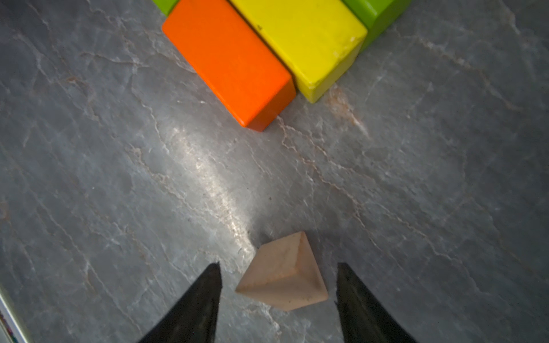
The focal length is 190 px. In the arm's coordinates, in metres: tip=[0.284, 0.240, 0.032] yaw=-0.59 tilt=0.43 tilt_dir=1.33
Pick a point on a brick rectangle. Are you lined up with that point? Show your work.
Brick rectangle: at (261, 50)
Going straight down, the gripper lands at: (282, 253)
Gap right in the image ≈ -0.005 m
Gap up in the image ≈ 0.096 m
Image right, in the arm's axes = (cos(yaw), sin(yaw)) = (cos(-0.59), sin(-0.59)) = (0.831, -0.556)
Image up, in the arm's axes = (-sin(yaw), cos(yaw)) = (0.556, 0.831)
Move = gap right × image right + gap up × image up = -0.005 × (0.831, -0.556) + 0.096 × (0.556, 0.831) = (0.049, 0.083) m
New position = tip + move = (0.284, 0.240) + (0.049, 0.083) = (0.333, 0.323) m
Length of the move = √(0.049² + 0.083²) = 0.096 m
Lined up (within 0.02 m)? 0.096 ≥ 0.02, so no
